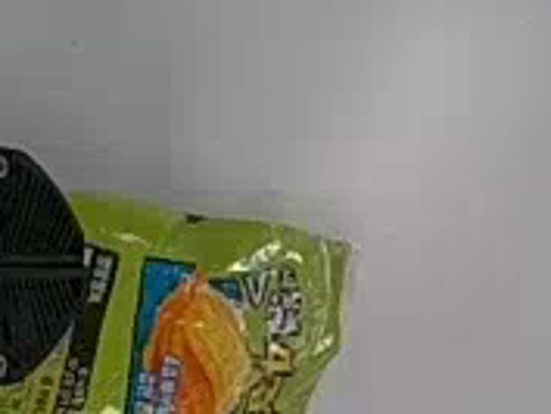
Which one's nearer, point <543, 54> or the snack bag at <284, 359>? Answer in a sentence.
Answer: The snack bag at <284, 359> is in front.
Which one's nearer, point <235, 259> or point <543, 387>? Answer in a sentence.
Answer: Point <235, 259> is in front.
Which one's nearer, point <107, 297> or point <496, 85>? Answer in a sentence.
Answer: Point <107, 297> is in front.
